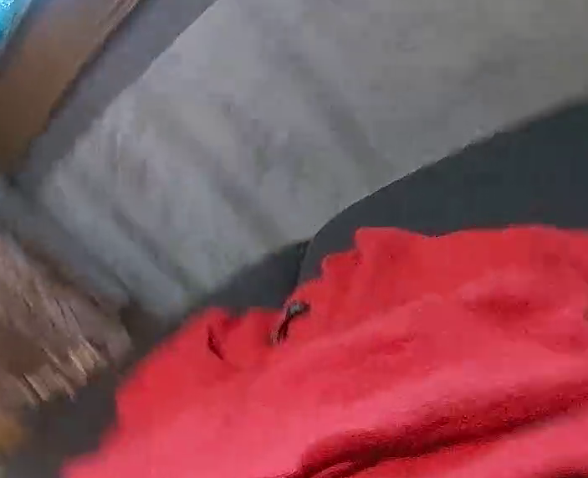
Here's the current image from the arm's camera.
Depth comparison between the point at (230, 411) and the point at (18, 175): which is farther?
The point at (18, 175).
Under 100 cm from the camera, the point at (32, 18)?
Yes.
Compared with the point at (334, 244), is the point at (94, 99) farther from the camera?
Yes.
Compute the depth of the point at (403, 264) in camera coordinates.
30.5 cm.
